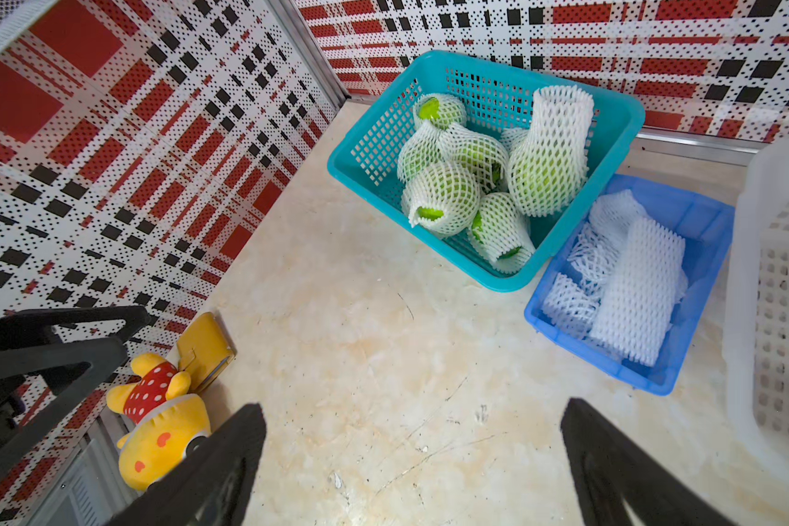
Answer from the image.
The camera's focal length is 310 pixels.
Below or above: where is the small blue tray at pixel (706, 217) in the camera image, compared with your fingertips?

Above

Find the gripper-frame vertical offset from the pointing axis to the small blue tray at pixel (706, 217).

Down 2.8 cm

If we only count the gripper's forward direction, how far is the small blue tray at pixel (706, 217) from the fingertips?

24.0 cm

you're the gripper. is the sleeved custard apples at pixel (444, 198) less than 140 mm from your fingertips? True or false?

False

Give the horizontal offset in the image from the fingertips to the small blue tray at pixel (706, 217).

Right 30.9 cm

